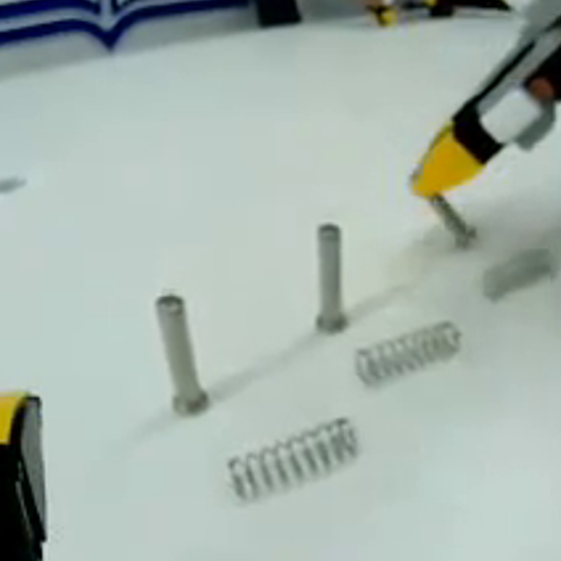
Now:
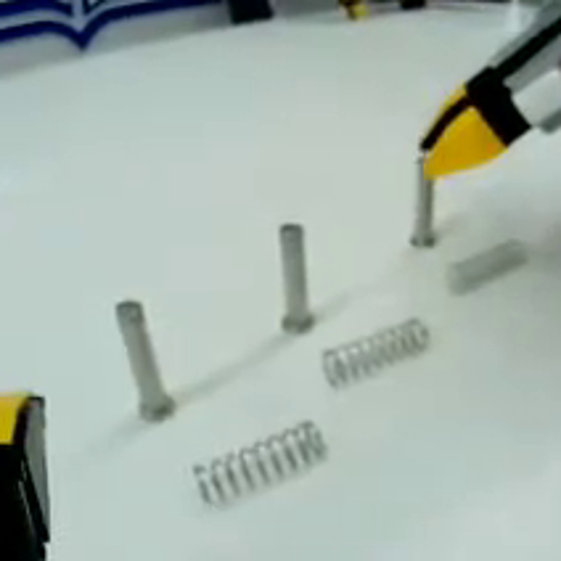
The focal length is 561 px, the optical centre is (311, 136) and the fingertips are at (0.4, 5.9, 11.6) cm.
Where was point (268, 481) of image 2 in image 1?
[301, 476]
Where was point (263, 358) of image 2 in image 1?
[297, 356]
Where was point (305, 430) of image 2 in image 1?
[339, 426]
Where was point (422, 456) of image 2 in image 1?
[452, 455]
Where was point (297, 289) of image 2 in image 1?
[332, 289]
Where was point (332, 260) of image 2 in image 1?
[367, 261]
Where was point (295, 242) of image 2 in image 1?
[331, 242]
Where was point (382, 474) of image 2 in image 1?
[410, 473]
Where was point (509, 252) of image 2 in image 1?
[540, 259]
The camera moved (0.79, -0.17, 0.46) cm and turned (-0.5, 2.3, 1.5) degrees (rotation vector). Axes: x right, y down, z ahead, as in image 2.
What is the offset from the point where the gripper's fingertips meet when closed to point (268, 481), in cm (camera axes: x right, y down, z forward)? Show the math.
Match in image 1: (301, 476)
Lens distortion: too large to triangulate
Depth ≈ 18.4 cm
Right of the camera ≈ -1.6 cm
Down from the camera ≈ 13.1 cm
From the fingertips = (right, down, depth) - fingertips = (-1.6, 13.1, 18.4) - (0.4, 5.9, 11.6) = (-2.0, 7.2, 6.8) cm
Would the fingertips close on that exact spot? no
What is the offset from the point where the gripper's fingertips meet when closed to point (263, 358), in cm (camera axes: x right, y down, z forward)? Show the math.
Match in image 1: (297, 356)
Lens distortion: too large to triangulate
Depth ≈ 25.5 cm
Right of the camera ≈ -2.3 cm
Down from the camera ≈ 10.7 cm
From the fingertips = (right, down, depth) - fingertips = (-2.3, 10.7, 25.5) - (0.4, 5.9, 11.6) = (-2.7, 4.8, 13.9) cm
Would the fingertips close on that exact spot? no
